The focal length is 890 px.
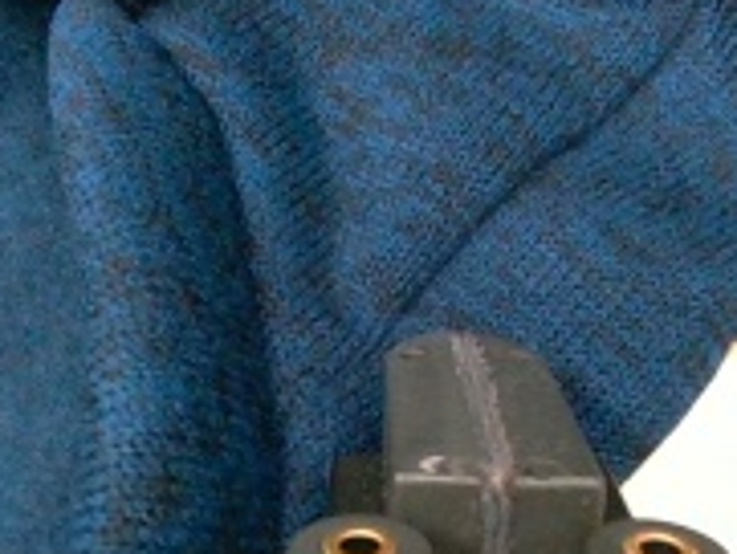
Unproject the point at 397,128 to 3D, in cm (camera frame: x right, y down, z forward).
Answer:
(0.4, -2.0, 12.2)

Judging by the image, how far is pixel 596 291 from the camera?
4.33 inches

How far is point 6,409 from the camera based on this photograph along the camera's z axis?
0.104 metres

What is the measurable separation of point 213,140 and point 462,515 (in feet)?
0.222

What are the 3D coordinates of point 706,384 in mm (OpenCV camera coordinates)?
(41, 13, 107)

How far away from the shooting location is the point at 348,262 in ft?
0.371

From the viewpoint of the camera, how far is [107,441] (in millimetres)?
94

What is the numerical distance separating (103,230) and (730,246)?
79 mm

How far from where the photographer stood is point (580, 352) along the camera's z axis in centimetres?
10.6

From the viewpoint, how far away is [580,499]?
74 millimetres

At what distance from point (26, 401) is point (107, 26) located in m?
0.054

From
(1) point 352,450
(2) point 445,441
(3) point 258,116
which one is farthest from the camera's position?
(3) point 258,116

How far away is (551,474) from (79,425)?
57 mm

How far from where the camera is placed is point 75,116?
11.6cm

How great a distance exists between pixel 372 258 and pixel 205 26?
1.85 inches

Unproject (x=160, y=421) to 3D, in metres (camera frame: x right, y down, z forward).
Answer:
(-0.022, 0.016, 0.094)

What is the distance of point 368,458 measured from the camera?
3.55 inches

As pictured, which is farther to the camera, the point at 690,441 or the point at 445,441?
the point at 690,441

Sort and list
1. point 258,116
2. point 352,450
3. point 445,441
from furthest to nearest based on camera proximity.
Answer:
point 258,116, point 352,450, point 445,441

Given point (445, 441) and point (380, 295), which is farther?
point (380, 295)

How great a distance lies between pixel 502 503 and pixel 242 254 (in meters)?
0.054

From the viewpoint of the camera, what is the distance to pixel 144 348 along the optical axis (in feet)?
0.321
